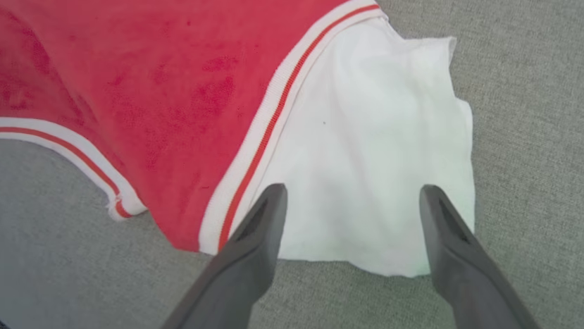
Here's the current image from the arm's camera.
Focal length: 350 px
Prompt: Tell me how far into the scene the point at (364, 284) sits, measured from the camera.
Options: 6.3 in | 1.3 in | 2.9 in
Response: 6.3 in

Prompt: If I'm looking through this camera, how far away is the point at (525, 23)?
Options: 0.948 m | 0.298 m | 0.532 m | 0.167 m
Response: 0.167 m

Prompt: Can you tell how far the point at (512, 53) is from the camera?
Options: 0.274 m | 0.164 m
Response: 0.164 m

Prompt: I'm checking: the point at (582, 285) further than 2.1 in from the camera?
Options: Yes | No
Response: Yes

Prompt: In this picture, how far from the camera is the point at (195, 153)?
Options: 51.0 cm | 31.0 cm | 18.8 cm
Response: 18.8 cm

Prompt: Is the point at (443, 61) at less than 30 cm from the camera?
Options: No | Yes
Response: Yes

